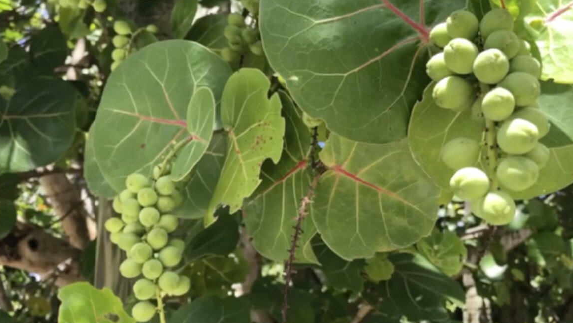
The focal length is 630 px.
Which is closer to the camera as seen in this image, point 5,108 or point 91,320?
point 91,320

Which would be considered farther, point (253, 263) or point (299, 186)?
point (253, 263)

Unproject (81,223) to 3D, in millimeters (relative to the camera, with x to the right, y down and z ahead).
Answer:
(-554, 167, 1708)

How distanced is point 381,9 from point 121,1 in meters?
0.96

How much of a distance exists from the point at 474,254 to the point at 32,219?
1494 mm

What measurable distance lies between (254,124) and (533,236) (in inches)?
44.2

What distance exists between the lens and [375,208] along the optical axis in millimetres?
713

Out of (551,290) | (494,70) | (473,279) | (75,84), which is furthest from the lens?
(551,290)

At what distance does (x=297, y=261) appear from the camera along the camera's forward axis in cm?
87

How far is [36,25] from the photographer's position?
6.60ft

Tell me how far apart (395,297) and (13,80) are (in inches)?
32.7

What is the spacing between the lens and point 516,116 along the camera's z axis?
414 millimetres

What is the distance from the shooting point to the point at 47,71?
1373 mm

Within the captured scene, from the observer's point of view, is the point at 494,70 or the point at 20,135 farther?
the point at 20,135

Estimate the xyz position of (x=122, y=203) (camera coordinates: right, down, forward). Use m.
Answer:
(-0.18, 0.05, 0.69)

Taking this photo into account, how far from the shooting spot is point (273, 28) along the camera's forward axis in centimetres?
55

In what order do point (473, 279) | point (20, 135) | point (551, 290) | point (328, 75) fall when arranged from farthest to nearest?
point (551, 290) > point (473, 279) > point (20, 135) > point (328, 75)

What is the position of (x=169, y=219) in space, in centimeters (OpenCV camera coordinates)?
(-13, 6, 69)

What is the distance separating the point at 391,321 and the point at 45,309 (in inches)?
41.3

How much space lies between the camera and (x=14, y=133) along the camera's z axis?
1.12 m

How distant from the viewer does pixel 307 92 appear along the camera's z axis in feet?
1.79

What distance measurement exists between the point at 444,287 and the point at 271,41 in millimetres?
747

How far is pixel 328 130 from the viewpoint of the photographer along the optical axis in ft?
2.47
